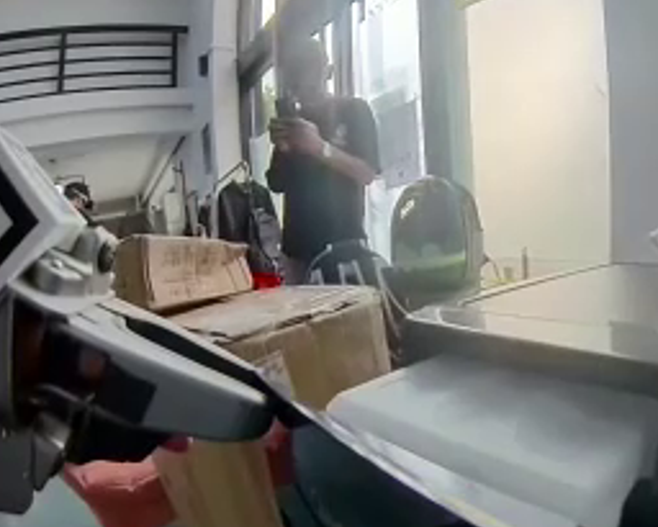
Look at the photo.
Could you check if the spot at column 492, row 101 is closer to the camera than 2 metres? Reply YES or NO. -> YES
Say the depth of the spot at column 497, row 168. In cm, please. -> Approximately 153.6 centimetres
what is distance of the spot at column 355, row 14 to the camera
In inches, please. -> Approximately 92.6 inches
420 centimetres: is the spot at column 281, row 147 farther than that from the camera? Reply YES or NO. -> NO
